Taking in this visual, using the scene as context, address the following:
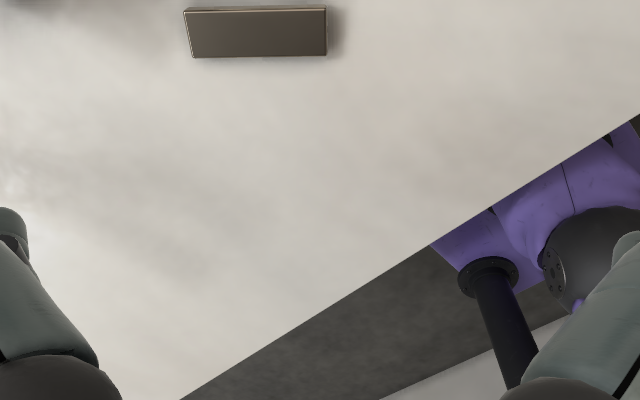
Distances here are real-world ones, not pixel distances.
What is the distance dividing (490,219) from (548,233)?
165mm

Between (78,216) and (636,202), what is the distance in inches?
20.76

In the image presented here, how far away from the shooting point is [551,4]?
0.256m

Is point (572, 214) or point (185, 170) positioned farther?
point (572, 214)

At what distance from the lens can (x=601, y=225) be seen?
35.9 cm

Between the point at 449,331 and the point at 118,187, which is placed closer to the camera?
the point at 118,187

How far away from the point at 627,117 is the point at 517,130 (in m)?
0.076

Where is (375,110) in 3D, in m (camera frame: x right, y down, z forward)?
(0.041, -0.065, 0.302)

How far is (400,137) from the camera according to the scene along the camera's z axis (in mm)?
314

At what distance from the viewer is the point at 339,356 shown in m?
1.737

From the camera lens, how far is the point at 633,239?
125 mm

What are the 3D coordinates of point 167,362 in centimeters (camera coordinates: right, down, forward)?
(-18.6, 19.8, 50.4)

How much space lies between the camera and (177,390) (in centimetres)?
54.1

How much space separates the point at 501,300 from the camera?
568mm

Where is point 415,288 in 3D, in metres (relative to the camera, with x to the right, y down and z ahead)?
(0.342, 0.316, 1.477)

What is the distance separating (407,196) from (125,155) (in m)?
0.233

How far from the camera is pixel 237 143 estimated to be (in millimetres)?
322

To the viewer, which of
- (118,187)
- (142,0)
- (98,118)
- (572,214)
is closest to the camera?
(142,0)

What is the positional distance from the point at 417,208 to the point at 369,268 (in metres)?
0.081

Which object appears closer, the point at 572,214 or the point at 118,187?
the point at 118,187

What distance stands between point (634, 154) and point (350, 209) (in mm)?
393

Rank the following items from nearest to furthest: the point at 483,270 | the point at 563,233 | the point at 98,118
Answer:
the point at 98,118, the point at 563,233, the point at 483,270

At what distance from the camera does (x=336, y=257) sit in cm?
39.0
